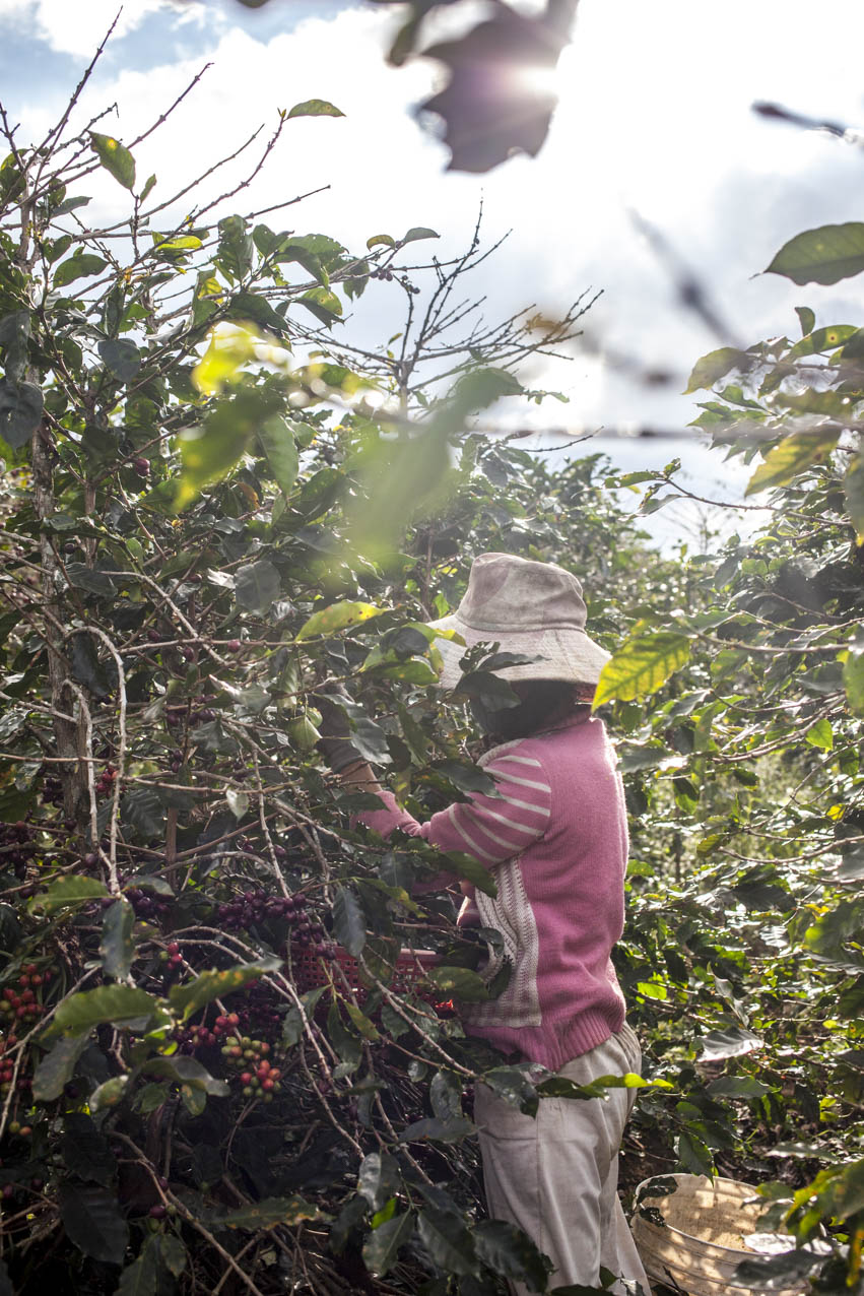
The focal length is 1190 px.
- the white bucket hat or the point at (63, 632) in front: the point at (63, 632)
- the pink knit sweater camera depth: 1.98 m
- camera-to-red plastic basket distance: 2.02 m
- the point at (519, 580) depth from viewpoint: 2.18 m
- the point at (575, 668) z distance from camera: 2.06 m
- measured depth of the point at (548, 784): 1.96 m
